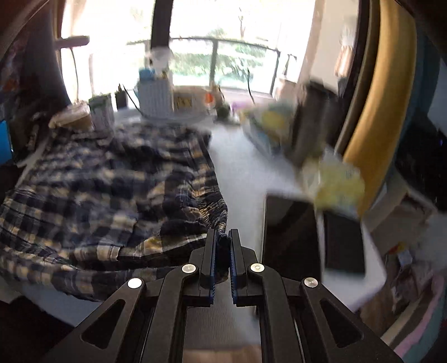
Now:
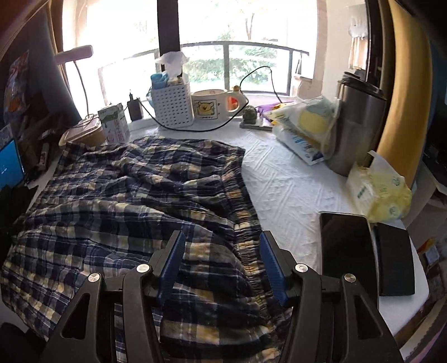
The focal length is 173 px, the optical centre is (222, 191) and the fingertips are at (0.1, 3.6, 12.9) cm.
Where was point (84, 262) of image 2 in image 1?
[72, 221]
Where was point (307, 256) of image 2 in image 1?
[253, 231]
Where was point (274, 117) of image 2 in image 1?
[243, 115]
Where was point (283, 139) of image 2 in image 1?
[250, 133]
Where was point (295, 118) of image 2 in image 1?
[259, 117]
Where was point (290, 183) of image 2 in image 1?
[247, 168]
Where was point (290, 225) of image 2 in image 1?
[241, 204]
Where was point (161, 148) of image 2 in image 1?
[142, 133]
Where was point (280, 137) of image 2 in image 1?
[247, 131]
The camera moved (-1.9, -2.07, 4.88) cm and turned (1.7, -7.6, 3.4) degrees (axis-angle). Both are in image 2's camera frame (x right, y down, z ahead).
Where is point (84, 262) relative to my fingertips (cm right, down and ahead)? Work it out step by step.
Same point in image 1: (72, 221)
Lens distortion: too large to triangulate
Estimated depth: about 14.4 cm
Right of the camera: about -16.5 cm
Down from the camera: about 8.5 cm
Offset = (right, down, depth) - fingertips = (-16.5, 8.5, 14.4) - (0.1, 3.6, 12.9) = (-16.6, 4.9, 1.5) cm
Between the fingers? no
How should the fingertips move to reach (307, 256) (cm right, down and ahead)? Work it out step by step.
Same point in image 1: (253, 231)
Lens distortion: too large to triangulate
Estimated depth: about 15.8 cm
Right of the camera: about 9.1 cm
Down from the camera: about 6.9 cm
Offset = (right, down, depth) - fingertips = (9.1, 6.9, 15.8) - (0.1, 3.6, 12.9) = (9.0, 3.3, 2.9) cm
Between the fingers? no
